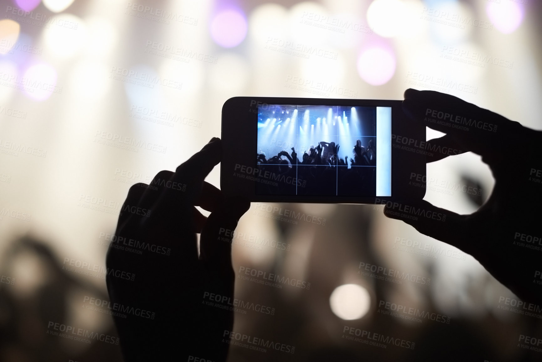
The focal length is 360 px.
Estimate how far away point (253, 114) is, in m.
0.203
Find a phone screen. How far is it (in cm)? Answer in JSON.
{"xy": [324, 150], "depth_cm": 20.3}
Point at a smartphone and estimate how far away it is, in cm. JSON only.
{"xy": [321, 150], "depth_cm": 20.3}
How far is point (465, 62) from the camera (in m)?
0.277
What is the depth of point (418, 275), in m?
0.264
